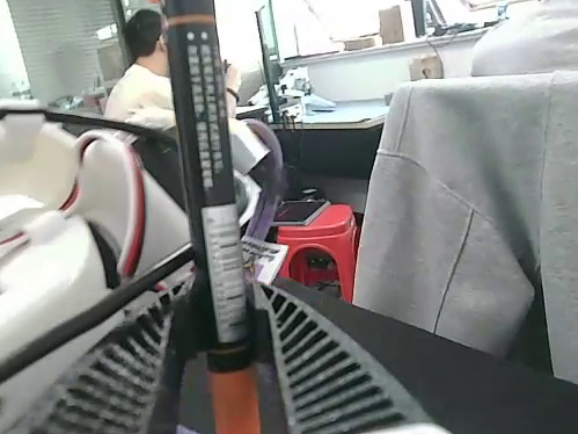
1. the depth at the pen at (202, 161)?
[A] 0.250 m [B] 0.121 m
[B] 0.121 m
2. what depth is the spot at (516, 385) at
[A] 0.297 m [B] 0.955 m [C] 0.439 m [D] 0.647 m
[C] 0.439 m
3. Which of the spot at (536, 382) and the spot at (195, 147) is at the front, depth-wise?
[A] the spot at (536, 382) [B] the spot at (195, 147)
[B] the spot at (195, 147)
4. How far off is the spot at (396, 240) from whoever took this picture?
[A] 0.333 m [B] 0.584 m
[B] 0.584 m
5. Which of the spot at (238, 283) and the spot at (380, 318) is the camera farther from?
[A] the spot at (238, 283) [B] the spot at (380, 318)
[B] the spot at (380, 318)
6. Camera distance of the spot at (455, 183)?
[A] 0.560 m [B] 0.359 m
[A] 0.560 m
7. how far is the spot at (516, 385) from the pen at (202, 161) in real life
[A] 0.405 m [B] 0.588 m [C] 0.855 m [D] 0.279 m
[A] 0.405 m
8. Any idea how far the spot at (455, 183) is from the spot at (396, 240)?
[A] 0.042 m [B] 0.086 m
[B] 0.086 m
